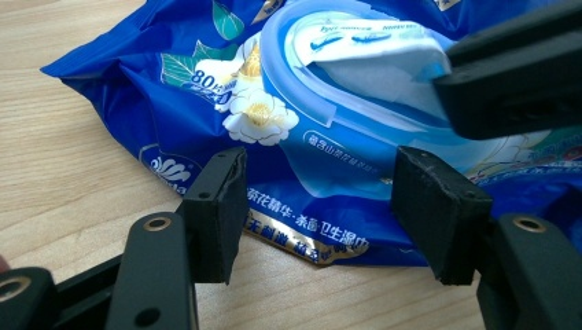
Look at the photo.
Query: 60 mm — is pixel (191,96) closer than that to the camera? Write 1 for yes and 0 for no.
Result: 0
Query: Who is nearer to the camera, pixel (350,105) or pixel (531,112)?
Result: pixel (531,112)
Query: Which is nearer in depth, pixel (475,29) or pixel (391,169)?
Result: pixel (391,169)
